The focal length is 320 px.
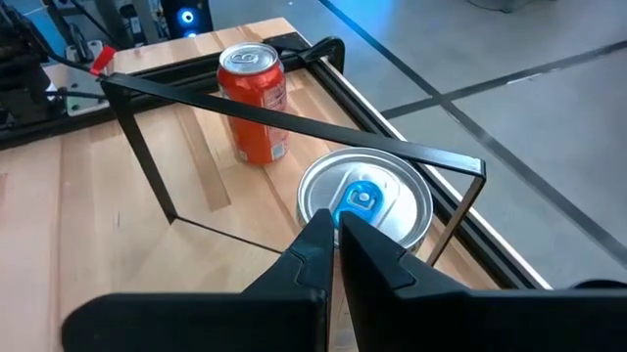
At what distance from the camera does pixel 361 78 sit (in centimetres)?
200.9

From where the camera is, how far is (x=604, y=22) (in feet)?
8.100

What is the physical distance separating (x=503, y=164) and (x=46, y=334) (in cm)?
170.4

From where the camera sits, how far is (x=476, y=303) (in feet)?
0.116

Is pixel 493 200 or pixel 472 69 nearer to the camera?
pixel 493 200

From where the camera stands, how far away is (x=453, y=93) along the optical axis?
1.898 m

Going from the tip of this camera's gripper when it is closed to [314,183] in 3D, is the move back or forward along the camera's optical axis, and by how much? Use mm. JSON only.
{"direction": "forward", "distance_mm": 24}

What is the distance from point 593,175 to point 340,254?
6.186 feet

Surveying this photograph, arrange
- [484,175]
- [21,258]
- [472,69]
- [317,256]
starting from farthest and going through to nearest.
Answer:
1. [472,69]
2. [21,258]
3. [484,175]
4. [317,256]

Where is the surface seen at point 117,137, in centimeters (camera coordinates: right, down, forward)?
(-24.6, -4.8, 40.7)

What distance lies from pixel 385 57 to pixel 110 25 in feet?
5.793

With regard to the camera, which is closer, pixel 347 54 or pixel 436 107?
pixel 436 107

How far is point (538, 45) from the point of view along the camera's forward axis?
89.16 inches

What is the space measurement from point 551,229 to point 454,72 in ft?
3.805

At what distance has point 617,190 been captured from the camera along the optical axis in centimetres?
141.0

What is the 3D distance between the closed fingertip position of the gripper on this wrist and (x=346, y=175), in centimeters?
3.1

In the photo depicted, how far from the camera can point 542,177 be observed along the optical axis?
4.794 feet

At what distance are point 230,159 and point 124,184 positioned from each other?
4.68 inches

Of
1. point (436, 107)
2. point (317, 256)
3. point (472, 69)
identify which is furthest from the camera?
point (472, 69)

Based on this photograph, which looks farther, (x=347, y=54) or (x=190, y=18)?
(x=347, y=54)

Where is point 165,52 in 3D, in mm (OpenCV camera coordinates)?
(-246, -209, 541)

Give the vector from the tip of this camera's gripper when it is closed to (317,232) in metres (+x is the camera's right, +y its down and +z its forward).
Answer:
(-0.008, -0.003, -0.022)

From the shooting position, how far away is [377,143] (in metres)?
0.143

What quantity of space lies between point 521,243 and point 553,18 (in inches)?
90.67

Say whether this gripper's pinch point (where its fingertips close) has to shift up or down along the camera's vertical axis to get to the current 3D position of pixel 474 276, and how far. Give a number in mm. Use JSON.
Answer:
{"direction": "down", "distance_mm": 73}

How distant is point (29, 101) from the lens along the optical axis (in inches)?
14.83

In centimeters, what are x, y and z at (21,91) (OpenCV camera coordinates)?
(-33.3, -9.7, 36.6)
